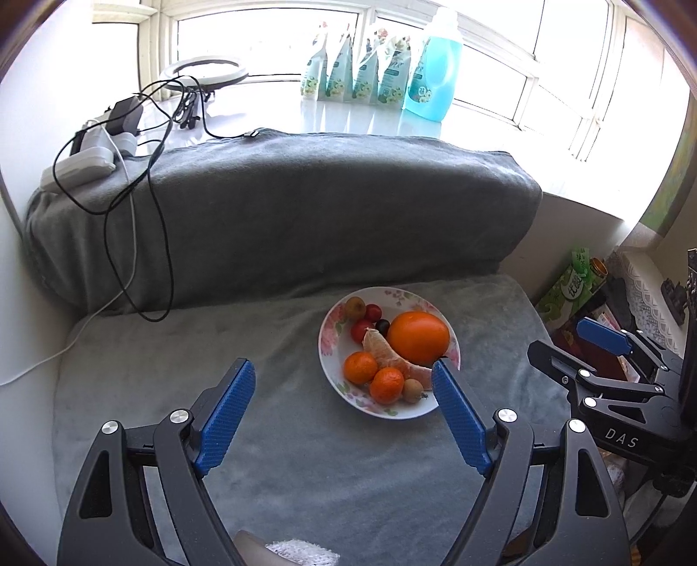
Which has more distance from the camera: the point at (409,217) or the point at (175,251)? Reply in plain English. That would be the point at (409,217).
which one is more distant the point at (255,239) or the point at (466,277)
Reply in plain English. It's the point at (466,277).
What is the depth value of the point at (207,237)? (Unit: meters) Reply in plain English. 0.285 m.
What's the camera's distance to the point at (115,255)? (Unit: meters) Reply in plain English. I'd say 0.253 m.
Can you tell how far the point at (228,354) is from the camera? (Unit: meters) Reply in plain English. The depth is 0.309 m.
